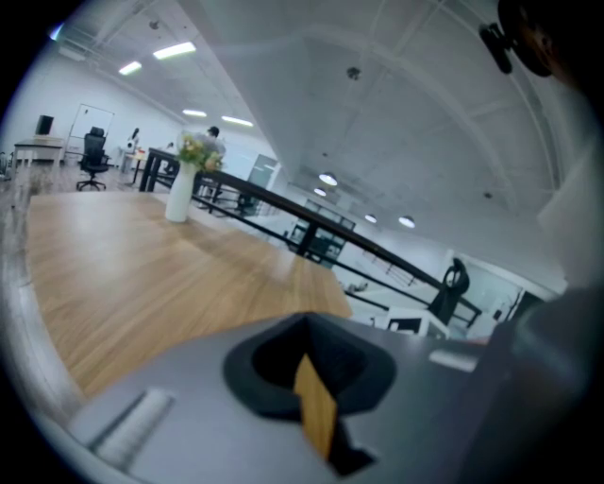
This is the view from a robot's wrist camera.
[request] Check whether the surface at 324,148 lies at a greater depth than the surface at 328,138.
[reply] yes
[request] So how far away from us is the surface at 428,268 in this picture? (Unit: m) Round it. Digits only.
[reply] 4.2
[request] By how much does the camera's distance to the surface at 284,115 exceed its distance to the surface at 180,198? (Unit: m) Round it. Digits only.
[reply] 1.9
[request] Camera distance of the surface at 256,148? (Unit: m) Round it. Digits only.
[reply] 4.5
